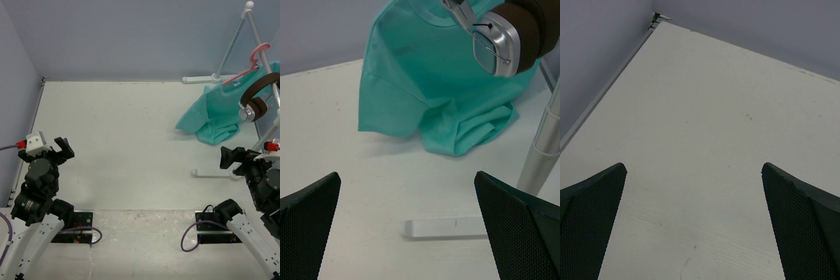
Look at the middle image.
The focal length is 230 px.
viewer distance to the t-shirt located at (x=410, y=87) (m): 0.40
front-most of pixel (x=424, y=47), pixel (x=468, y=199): pixel (x=424, y=47)
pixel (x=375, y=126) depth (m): 0.45
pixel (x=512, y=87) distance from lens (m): 0.49
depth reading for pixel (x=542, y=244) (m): 0.08
